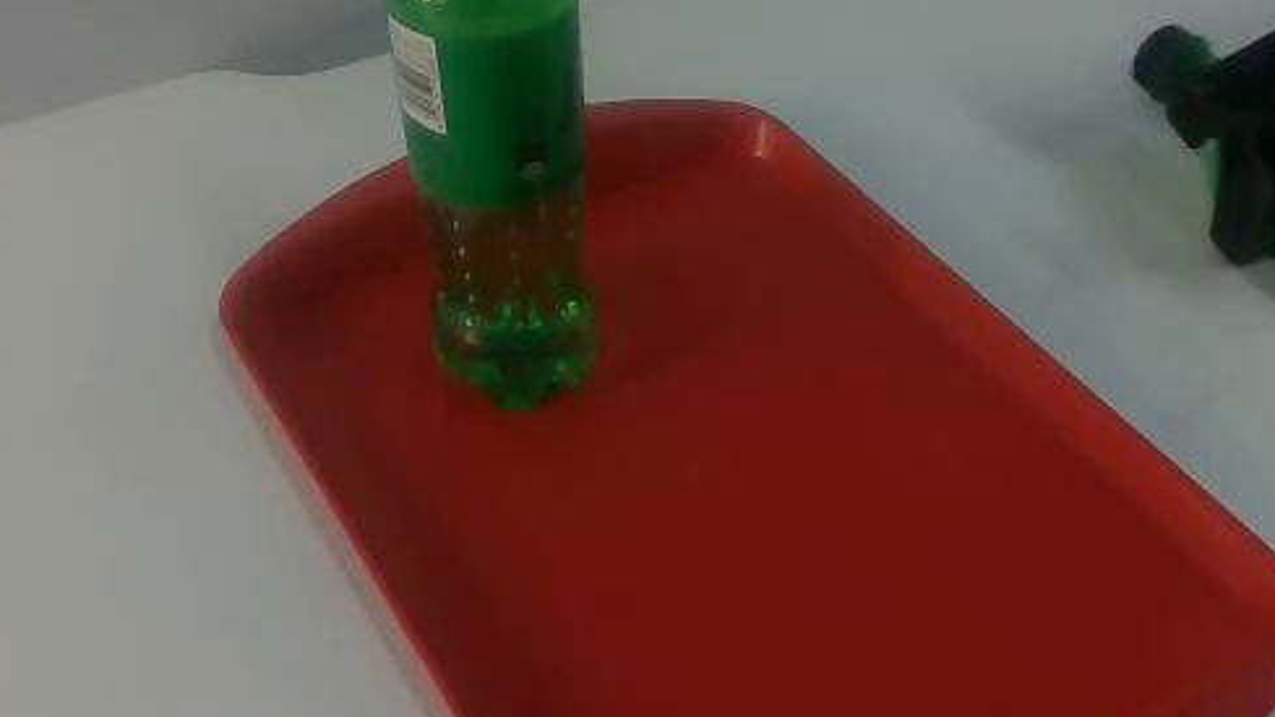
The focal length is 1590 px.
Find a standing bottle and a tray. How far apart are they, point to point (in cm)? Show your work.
Standing bottle: pixel (496, 139), depth ~ 49.7 cm
Tray: pixel (856, 611), depth ~ 52.2 cm
Offset in the image plane ~ 18.9 cm
Depth offset = 52.2 - 49.7 = 2.5 cm
Straight-line distance = sqrt(offset in the image plane**2 + depth offset**2) = sqrt(18.9**2 + 2.5**2) = 19.1 cm
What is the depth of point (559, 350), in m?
0.581
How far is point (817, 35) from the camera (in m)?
0.777
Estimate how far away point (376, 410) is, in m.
0.594
